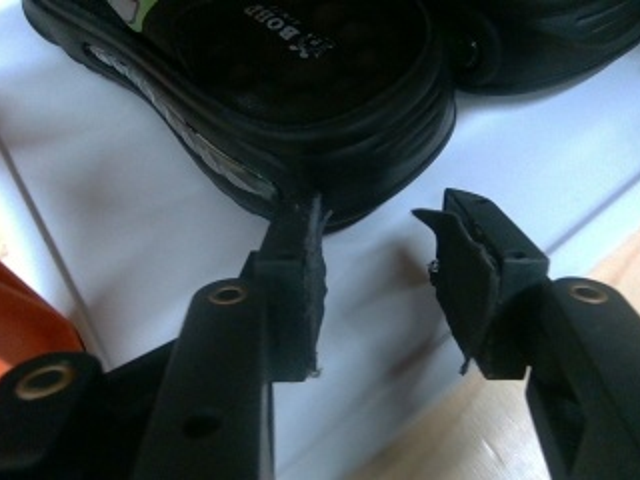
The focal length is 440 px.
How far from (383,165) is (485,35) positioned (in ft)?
0.16

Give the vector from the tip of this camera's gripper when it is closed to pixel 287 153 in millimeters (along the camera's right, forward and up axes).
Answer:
(-20, -8, 15)

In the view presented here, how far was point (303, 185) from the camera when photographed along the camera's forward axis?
0.316ft

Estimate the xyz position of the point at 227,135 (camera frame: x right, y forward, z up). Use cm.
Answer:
(-2.1, 10.2, 2.4)

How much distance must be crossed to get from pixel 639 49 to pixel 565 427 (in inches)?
5.31

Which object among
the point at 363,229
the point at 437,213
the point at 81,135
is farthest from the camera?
the point at 81,135

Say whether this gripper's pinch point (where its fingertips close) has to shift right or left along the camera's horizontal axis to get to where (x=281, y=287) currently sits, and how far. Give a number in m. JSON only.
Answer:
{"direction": "left", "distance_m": 0.019}

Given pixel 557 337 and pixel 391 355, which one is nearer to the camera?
pixel 557 337

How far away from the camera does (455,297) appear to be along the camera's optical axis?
3.48 inches

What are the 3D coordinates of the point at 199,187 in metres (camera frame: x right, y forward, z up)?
(-0.036, 0.134, 0.016)

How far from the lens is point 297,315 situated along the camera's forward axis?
7.6 centimetres

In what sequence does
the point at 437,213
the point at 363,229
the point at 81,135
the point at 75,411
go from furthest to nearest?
the point at 81,135
the point at 363,229
the point at 437,213
the point at 75,411

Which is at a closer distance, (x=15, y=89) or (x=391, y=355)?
(x=391, y=355)

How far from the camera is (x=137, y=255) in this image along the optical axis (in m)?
0.13

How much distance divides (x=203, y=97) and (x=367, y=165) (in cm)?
4.2

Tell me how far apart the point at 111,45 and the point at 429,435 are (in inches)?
5.09

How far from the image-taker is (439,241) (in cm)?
9.6

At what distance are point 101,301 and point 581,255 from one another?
0.426 feet

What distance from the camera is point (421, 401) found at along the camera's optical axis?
104 mm

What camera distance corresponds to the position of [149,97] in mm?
135

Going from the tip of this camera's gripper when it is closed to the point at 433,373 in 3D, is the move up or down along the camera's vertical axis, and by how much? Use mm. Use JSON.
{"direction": "down", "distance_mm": 38}

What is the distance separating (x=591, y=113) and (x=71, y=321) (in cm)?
16.1

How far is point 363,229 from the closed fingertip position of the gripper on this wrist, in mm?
15

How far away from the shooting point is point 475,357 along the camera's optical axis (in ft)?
0.26

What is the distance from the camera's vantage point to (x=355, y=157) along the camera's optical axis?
3.97 inches

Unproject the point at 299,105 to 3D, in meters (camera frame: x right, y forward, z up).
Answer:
(-0.005, 0.100, 0.031)
